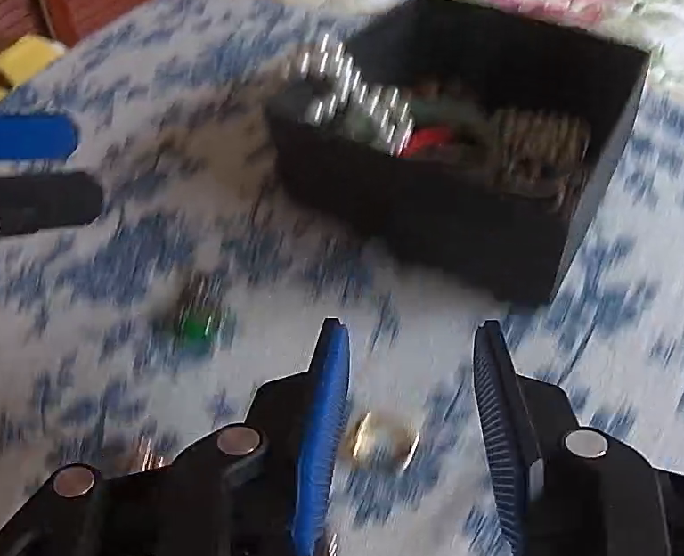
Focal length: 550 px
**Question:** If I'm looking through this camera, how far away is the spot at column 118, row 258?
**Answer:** 0.243 meters, roughly.

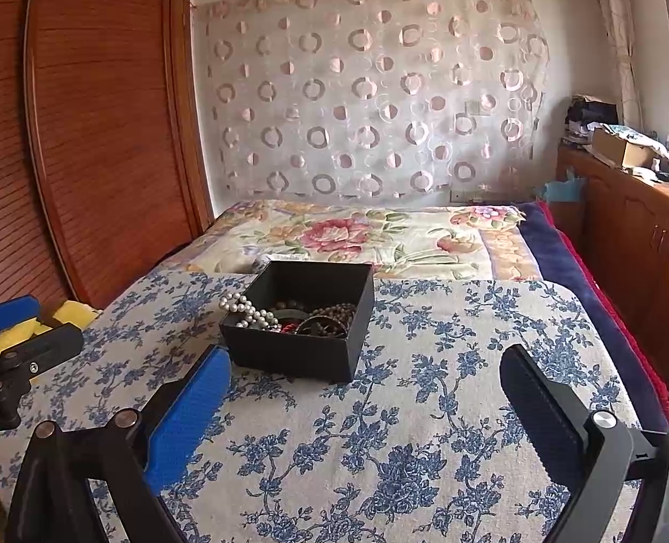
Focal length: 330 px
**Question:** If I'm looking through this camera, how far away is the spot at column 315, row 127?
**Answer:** 2.040 meters, roughly.

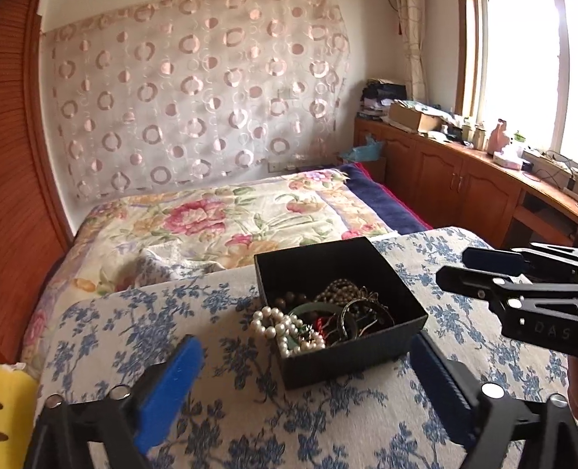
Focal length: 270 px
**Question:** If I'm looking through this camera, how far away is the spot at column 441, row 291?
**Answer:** 0.295 meters, roughly.

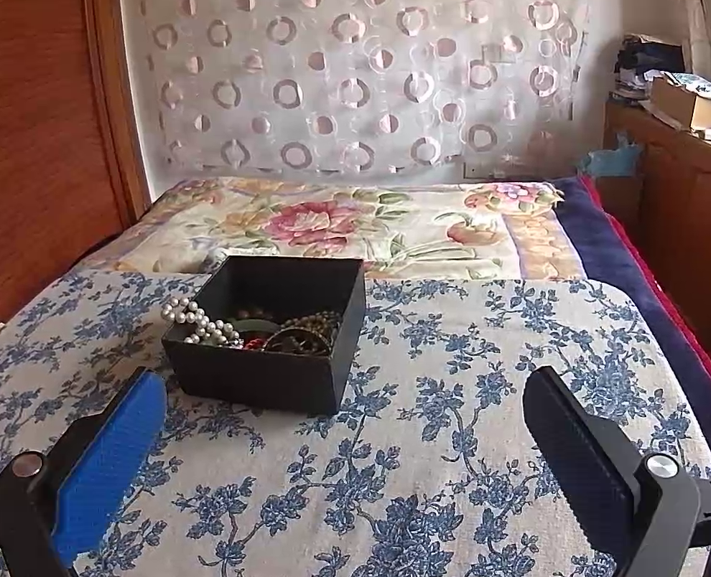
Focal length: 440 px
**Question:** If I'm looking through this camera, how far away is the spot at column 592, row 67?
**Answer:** 1.750 meters, roughly.

